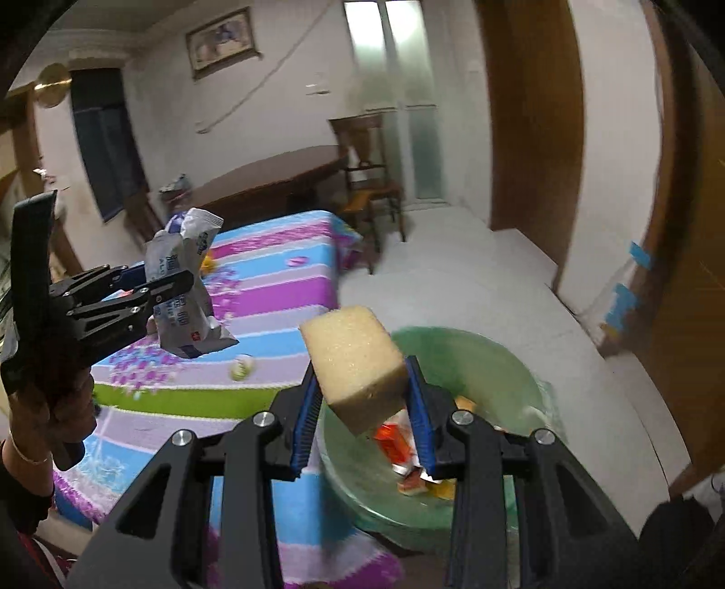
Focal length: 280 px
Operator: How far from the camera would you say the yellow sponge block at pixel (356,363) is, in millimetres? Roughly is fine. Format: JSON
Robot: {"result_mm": 93}
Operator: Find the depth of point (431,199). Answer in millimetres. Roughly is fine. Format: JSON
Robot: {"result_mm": 2358}
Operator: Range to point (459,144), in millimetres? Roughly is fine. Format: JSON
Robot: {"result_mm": 1968}
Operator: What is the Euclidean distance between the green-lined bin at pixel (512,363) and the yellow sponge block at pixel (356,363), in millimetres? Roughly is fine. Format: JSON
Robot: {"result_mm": 245}
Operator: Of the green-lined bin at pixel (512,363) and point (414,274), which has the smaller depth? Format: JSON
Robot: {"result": "green-lined bin at pixel (512,363)"}
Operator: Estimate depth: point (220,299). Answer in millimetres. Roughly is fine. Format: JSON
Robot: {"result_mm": 443}
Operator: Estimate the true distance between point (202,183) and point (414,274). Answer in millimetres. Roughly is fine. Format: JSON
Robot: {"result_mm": 1950}
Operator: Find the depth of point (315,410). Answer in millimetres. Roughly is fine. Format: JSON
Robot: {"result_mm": 92}
